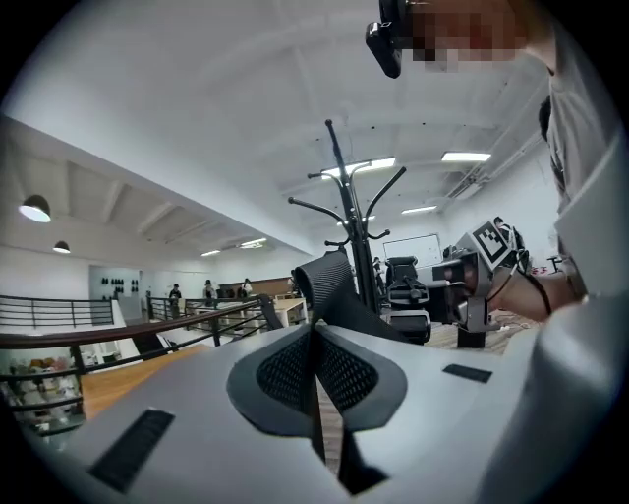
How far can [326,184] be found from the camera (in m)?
3.53

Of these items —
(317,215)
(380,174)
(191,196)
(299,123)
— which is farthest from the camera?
(317,215)

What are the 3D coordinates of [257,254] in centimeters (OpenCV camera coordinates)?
(-219.6, 9.0, 591.4)

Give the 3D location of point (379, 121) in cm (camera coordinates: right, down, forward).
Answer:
(120.3, -226.8, 194.3)

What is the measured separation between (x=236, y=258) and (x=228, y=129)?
4.90m

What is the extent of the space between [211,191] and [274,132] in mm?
1522

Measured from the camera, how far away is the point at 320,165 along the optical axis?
2.96m

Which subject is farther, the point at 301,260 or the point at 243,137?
the point at 301,260

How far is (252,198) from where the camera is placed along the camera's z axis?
2.43 metres

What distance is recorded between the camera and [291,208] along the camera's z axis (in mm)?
4253

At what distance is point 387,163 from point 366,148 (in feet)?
2.90

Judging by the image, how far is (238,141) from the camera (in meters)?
2.07

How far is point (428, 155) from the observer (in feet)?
8.40

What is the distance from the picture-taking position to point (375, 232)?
4798mm

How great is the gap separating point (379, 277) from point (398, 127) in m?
3.61

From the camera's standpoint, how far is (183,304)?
3.30 m

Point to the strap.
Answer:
[329,286]

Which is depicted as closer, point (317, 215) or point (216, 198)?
point (216, 198)

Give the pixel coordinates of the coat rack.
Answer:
(349, 236)
